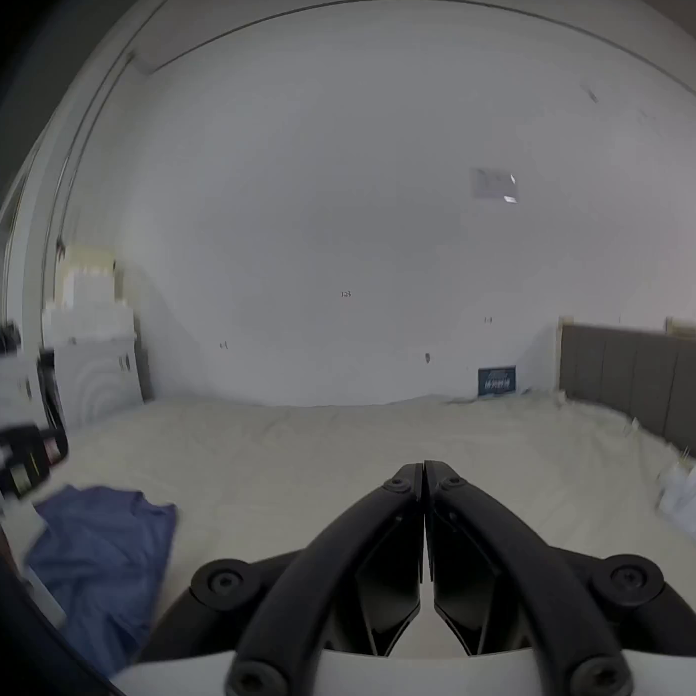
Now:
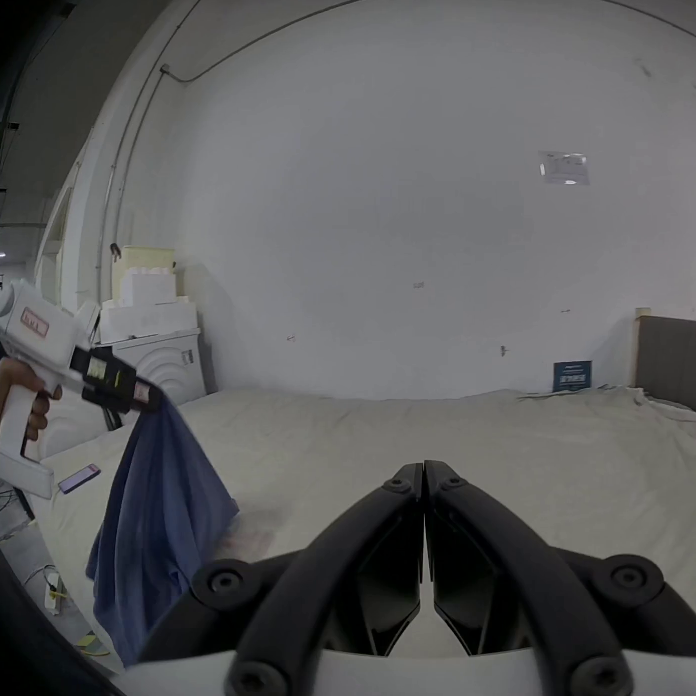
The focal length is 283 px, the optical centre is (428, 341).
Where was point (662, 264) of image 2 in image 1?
[588, 273]
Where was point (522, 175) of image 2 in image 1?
[451, 188]
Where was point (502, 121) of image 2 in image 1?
[436, 135]
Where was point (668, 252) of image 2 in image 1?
[595, 261]
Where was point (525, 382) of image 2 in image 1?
[449, 388]
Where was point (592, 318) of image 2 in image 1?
[516, 325]
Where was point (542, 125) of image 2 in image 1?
[475, 140]
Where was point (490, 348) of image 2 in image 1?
[414, 356]
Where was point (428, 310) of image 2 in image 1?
[354, 318]
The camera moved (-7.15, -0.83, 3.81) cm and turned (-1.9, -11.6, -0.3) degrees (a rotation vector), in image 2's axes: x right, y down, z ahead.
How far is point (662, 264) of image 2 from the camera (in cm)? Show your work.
In image 1: (588, 273)
Lens distortion: too large to triangulate
Depth ≈ 100.6 cm
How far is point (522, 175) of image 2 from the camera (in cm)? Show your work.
In image 1: (451, 188)
Lens distortion: too large to triangulate
Depth ≈ 105.0 cm
